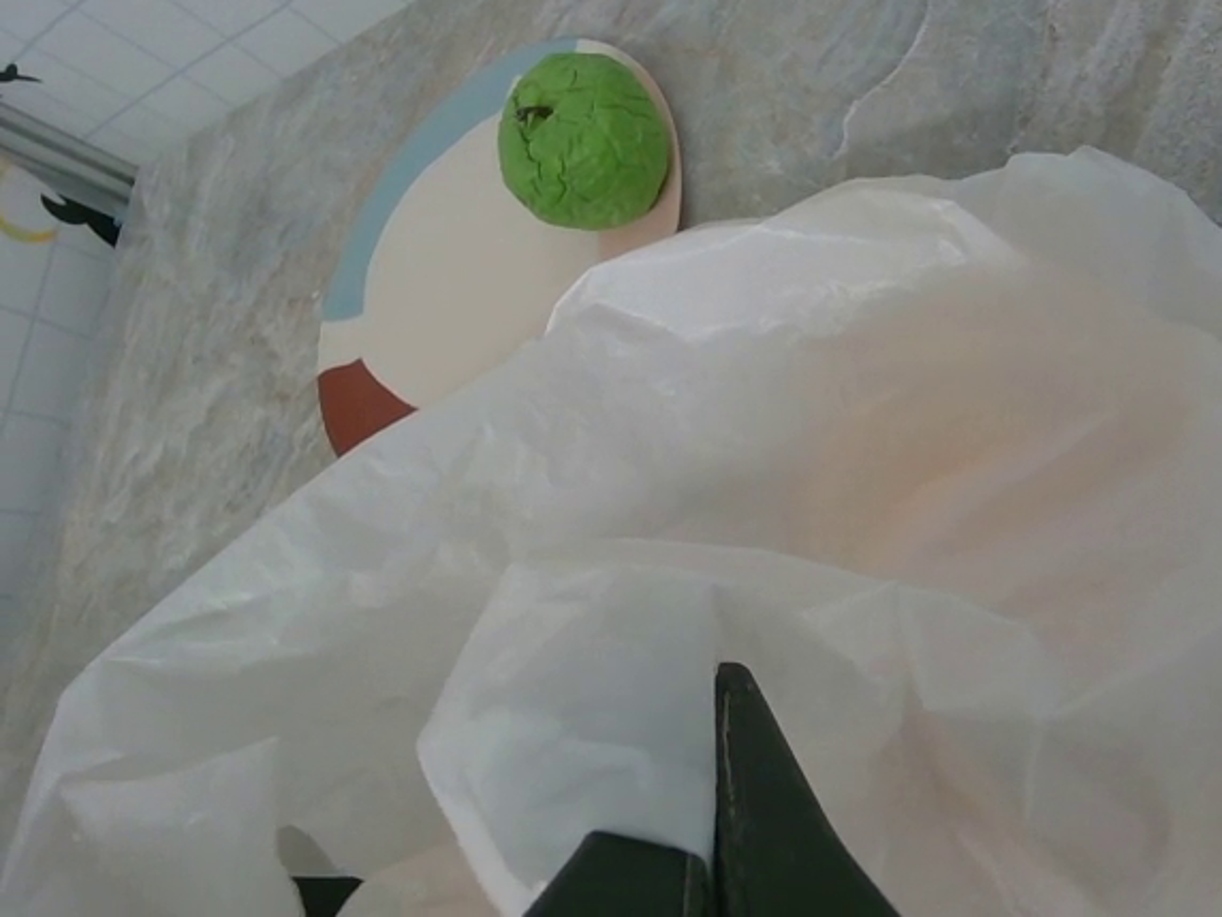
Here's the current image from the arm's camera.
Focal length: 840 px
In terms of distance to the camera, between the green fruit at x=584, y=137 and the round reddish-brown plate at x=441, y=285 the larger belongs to the round reddish-brown plate.
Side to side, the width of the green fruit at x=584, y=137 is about 6.9cm.
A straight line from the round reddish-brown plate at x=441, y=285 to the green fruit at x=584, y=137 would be 15.6cm long.
